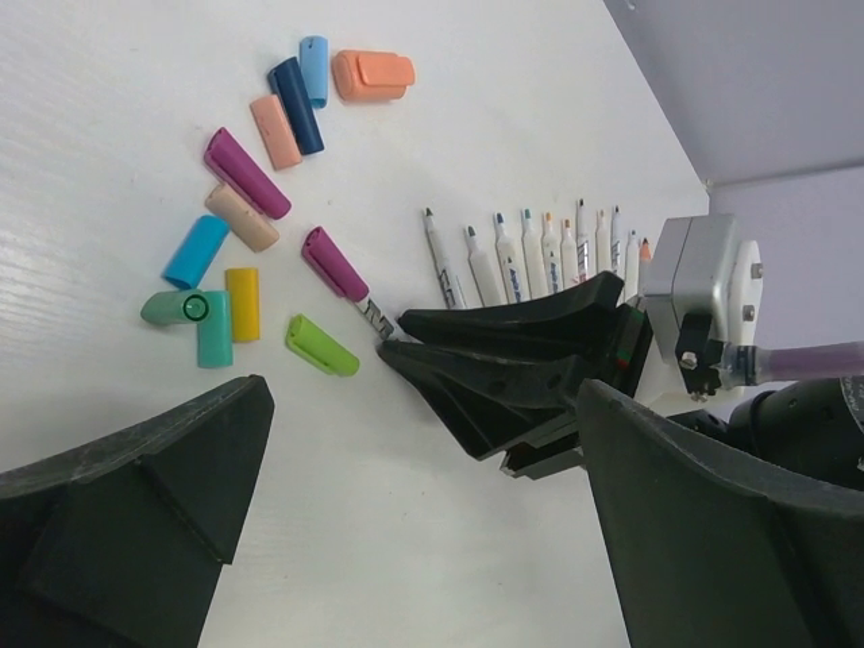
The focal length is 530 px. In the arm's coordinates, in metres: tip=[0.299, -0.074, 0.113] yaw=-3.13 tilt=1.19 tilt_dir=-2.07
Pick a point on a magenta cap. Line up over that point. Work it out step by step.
Magenta cap: pixel (226, 158)
Spot straight below the gripper: (226, 375)
Error right in the picture ≈ -0.009 m
Error up in the picture ≈ 0.087 m
Picture right, in the arm's axes = (cos(yaw), sin(yaw)) = (cos(-3.13), sin(-3.13)) = (-1.000, -0.012)
Picture up, in the arm's axes = (-sin(yaw), cos(yaw)) = (0.012, -1.000)
Move = error right × picture right + error up × picture up = -0.009 × (-1.000, -0.012) + 0.087 × (0.012, -1.000) = (0.010, -0.087) m
Target = tip + move = (0.299, -0.074) + (0.010, -0.087) = (0.309, -0.161) m
Distance to move = √(0.010² + (-0.087)²) = 0.088 m
Lined up already (within 0.02 m)? 0.088 ≥ 0.02, so no
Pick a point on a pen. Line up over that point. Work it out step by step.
Pen: pixel (448, 280)
Spot straight below the gripper: (226, 375)
Error right in the picture ≈ 0.143 m
Error up in the picture ≈ 0.056 m
Picture right, in the arm's axes = (cos(yaw), sin(yaw)) = (cos(-3.13), sin(-3.13)) = (-1.000, -0.012)
Picture up, in the arm's axes = (-sin(yaw), cos(yaw)) = (0.012, -1.000)
Move = error right × picture right + error up × picture up = 0.143 × (-1.000, -0.012) + 0.056 × (0.012, -1.000) = (-0.142, -0.058) m
Target = tip + move = (0.299, -0.074) + (-0.142, -0.058) = (0.157, -0.132) m
Distance to move = √((-0.142)² + (-0.058)²) = 0.153 m
Lined up already (within 0.02 m)? 0.153 ≥ 0.02, so no
